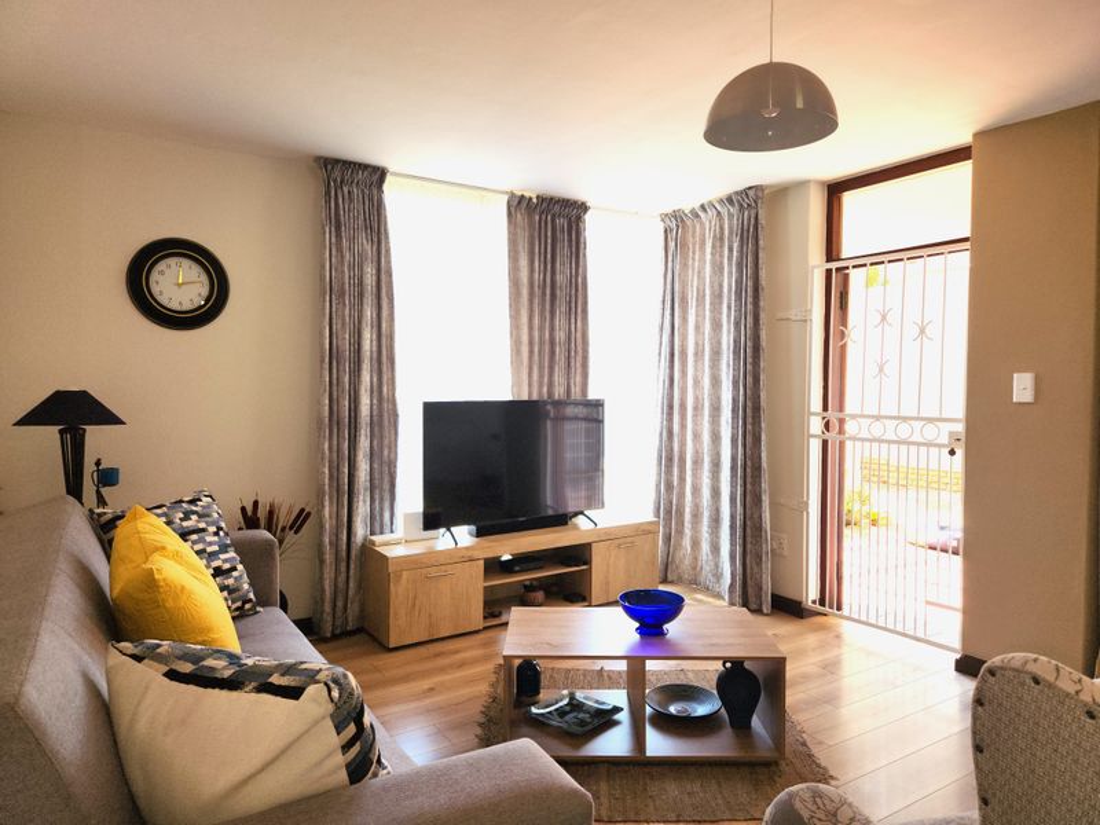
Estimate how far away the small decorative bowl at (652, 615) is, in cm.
279.8
